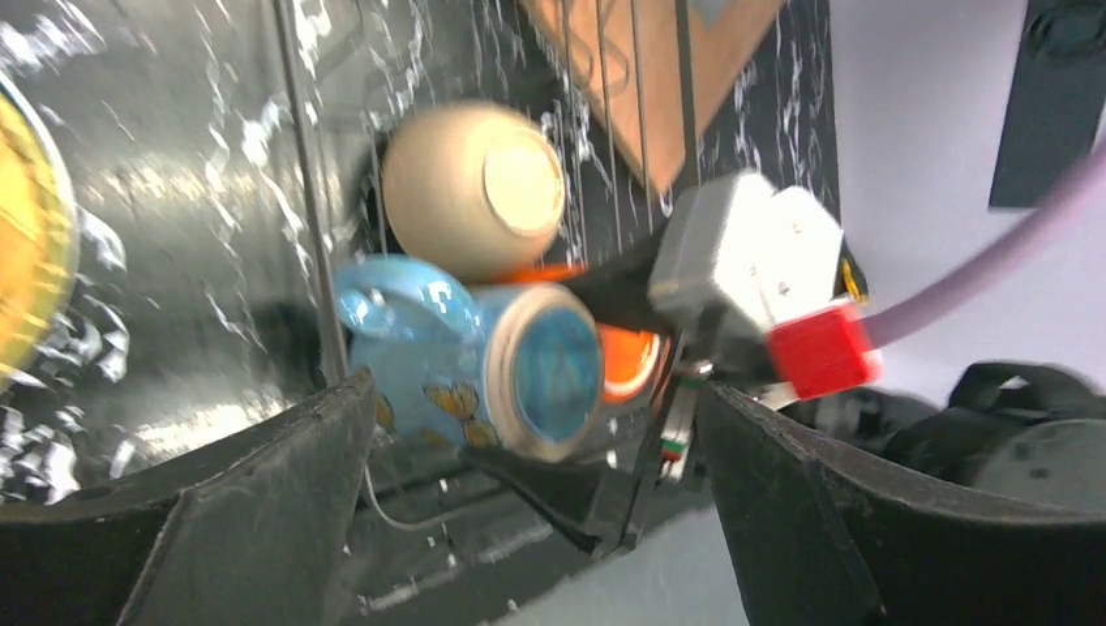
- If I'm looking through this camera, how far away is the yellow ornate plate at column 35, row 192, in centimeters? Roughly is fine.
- 23cm
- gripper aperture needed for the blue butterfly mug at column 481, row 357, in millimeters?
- 74mm
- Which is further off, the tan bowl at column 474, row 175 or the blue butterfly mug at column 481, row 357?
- the tan bowl
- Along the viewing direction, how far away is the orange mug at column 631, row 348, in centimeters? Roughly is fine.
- 34cm
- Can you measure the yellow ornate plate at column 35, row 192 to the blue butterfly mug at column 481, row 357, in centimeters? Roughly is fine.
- 20cm
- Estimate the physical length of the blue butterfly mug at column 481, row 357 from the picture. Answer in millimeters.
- 132mm
